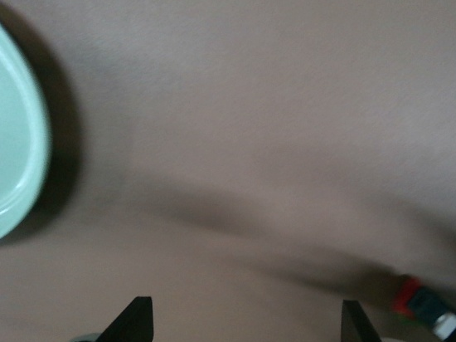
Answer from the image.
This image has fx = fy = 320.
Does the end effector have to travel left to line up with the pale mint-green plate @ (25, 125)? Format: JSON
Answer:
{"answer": true}
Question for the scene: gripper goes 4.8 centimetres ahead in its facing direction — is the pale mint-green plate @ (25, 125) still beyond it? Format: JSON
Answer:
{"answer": true}
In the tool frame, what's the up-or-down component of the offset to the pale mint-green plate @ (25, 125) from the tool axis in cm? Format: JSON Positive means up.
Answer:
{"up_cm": 10.7}
